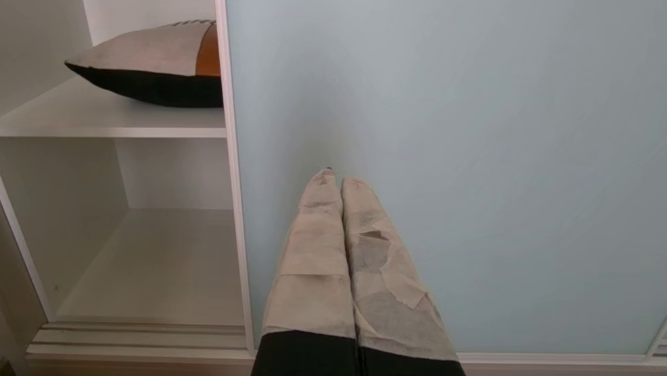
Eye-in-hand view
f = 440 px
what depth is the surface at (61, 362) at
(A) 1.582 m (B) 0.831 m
B
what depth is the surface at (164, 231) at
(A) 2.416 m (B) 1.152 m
B
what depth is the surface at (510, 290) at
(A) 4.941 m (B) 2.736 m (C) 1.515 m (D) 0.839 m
D
